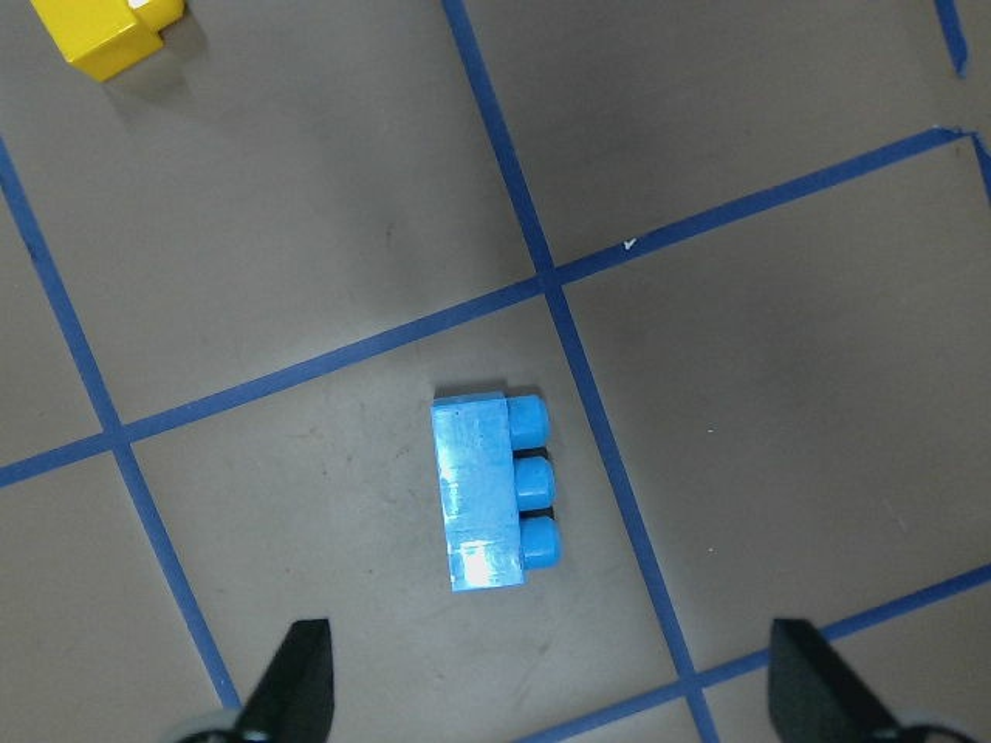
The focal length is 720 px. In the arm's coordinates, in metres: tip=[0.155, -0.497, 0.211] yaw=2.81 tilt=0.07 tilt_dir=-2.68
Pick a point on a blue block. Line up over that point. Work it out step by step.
Blue block: pixel (486, 486)
Going straight down, the gripper lands at: (509, 466)
Offset right in the image ≈ -0.011 m
Offset up in the image ≈ -0.010 m
Image right, in the arm's axes = (cos(yaw), sin(yaw)) = (cos(2.81), sin(2.81)) = (-0.946, 0.326)
Image up, in the arm's axes = (-sin(yaw), cos(yaw)) = (-0.326, -0.946)
Move = offset right × image right + offset up × image up = -0.011 × (-0.946, 0.326) + (-0.010) × (-0.326, -0.946) = (0.014, 0.006) m
Goal = tip + move = (0.155, -0.497) + (0.014, 0.006) = (0.169, -0.491) m
Length of the move = √(0.014² + 0.006²) = 0.015 m
Lined up before moving (within 0.02 m)? 0.015 < 0.02, so yes
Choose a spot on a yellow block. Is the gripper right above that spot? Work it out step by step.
Yellow block: pixel (101, 37)
Going straight down, the gripper lands at: (509, 466)
Offset right in the image ≈ -0.184 m
Offset up in the image ≈ 0.203 m
Image right, in the arm's axes = (cos(yaw), sin(yaw)) = (cos(2.81), sin(2.81)) = (-0.946, 0.326)
Image up, in the arm's axes = (-sin(yaw), cos(yaw)) = (-0.326, -0.946)
Move = offset right × image right + offset up × image up = -0.184 × (-0.946, 0.326) + 0.203 × (-0.326, -0.946) = (0.108, -0.252) m
Goal = tip + move = (0.155, -0.497) + (0.108, -0.252) = (0.263, -0.749) m
Length of the move = √(0.108² + (-0.252)²) = 0.274 m
Lined up (within 0.02 m)? 0.274 ≥ 0.02, so no
